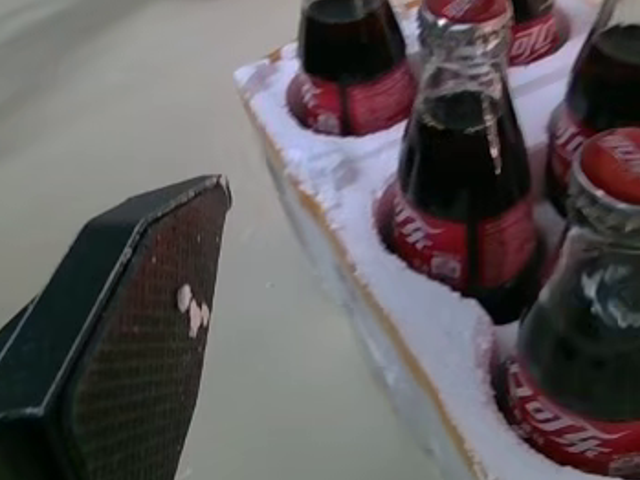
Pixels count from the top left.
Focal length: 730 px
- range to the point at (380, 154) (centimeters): 29.1
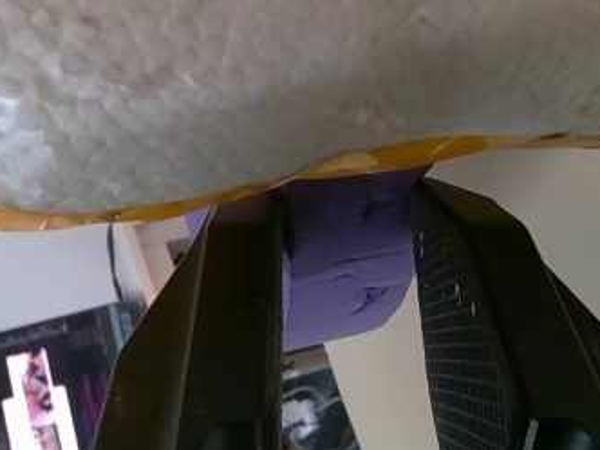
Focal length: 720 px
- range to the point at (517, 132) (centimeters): 6.6
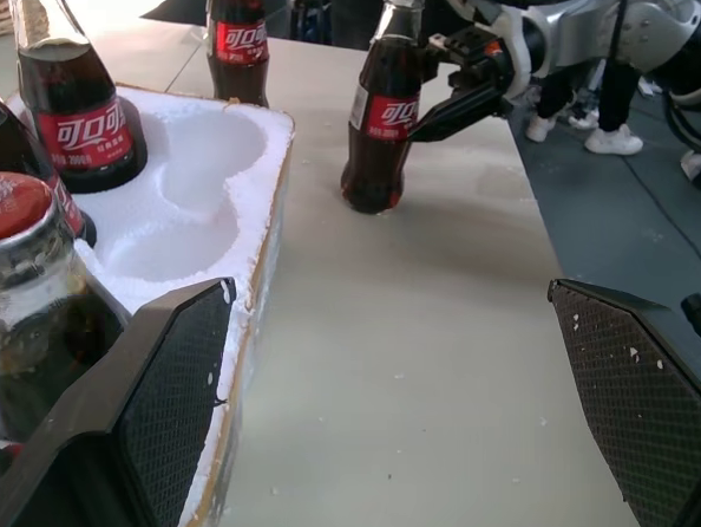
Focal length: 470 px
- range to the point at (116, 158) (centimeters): 26.6
